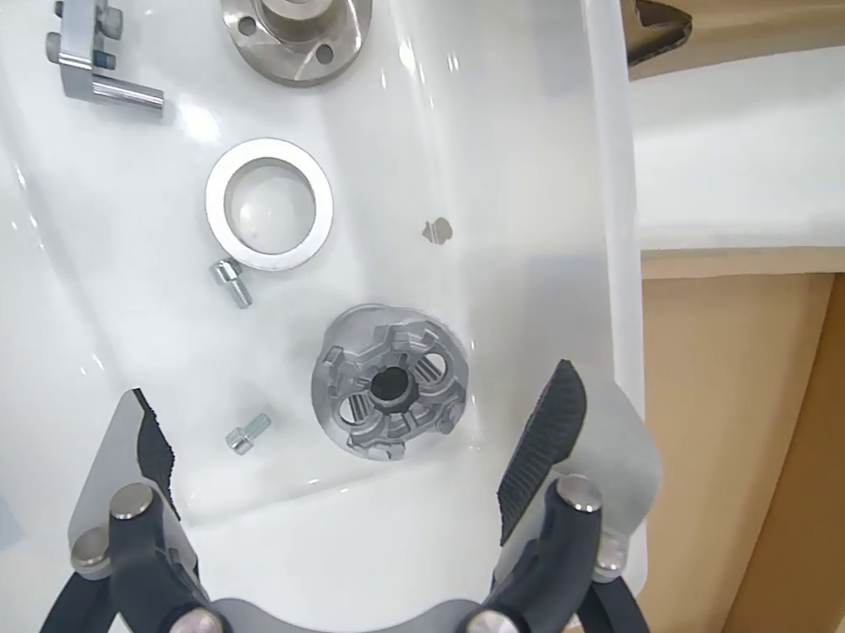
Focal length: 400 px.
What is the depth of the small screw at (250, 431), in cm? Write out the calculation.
Real span ≈ 2.6 cm
Edges: (231, 449), (268, 416)
Apparent span = √((268 - 231)² + (449 - 416)²) = 50 px
Depth = focal length × real span / apparent span = 400 × 2.6 / 50 = 20.8 cm
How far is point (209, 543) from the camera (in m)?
0.219
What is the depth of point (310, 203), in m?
0.179
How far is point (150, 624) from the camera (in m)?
0.061
